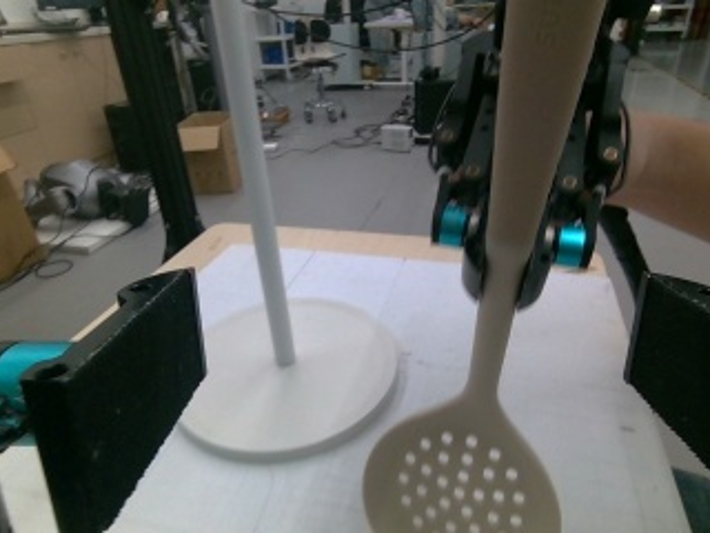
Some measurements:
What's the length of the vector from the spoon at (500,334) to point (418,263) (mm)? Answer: 428
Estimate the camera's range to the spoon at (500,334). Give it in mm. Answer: 191
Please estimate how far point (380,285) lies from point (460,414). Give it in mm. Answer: 343
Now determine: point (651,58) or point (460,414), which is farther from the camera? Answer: point (651,58)
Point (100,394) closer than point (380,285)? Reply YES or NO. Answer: YES
